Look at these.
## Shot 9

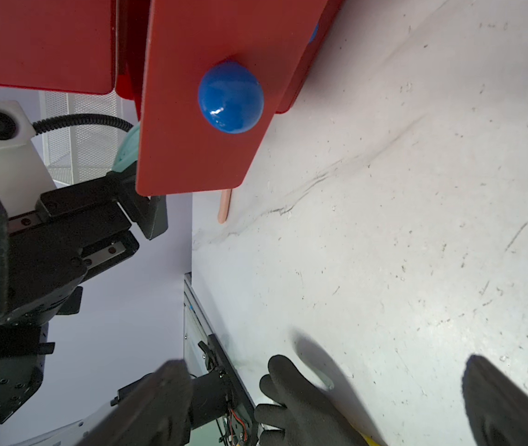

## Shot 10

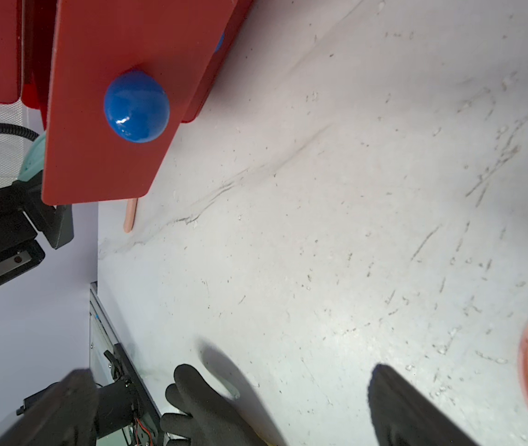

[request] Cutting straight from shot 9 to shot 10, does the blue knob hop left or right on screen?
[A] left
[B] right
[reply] [A]
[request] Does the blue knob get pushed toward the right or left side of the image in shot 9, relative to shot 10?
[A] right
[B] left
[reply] [A]
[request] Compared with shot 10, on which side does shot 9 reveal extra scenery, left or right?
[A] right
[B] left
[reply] [B]
